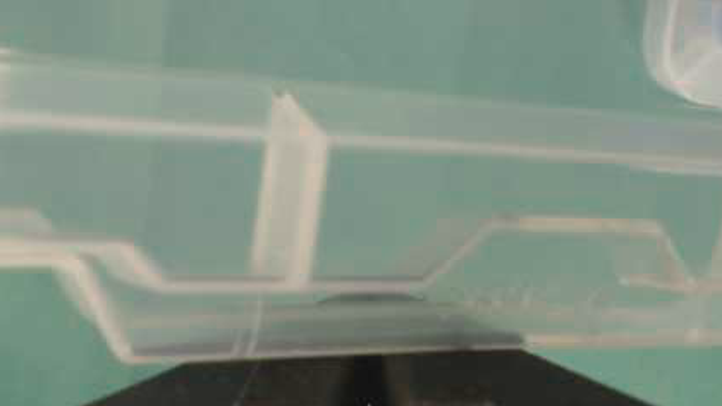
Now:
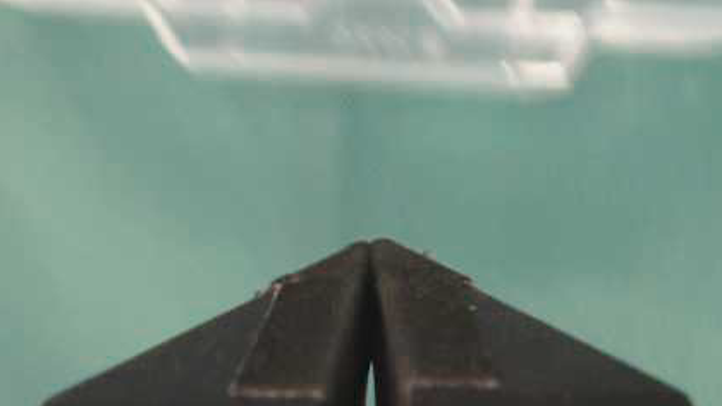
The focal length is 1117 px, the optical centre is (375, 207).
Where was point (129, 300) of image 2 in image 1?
[2, 307]
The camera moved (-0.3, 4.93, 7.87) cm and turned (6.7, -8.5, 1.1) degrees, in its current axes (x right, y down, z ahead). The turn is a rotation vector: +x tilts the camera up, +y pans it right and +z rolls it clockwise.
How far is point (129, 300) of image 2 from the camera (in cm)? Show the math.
Same point in image 1: (2, 307)
Lens distortion: small
Corrected for the turn = (2, 307) rotated by (-6.7, 8.5, -1.1) degrees = (177, 440)
Disparity in y = 440 - 300 = 140 px
Pixels from centre = 440 - 207 = 233 px
Depth = (focal length * move down - pixels from centre * move ahead) / disparity = (1117 * 4.93 - 233 * 7.87) / 140 = (5506.81 - 1833.71) / 140 = 3673.1 / 140 = 26.2 cm
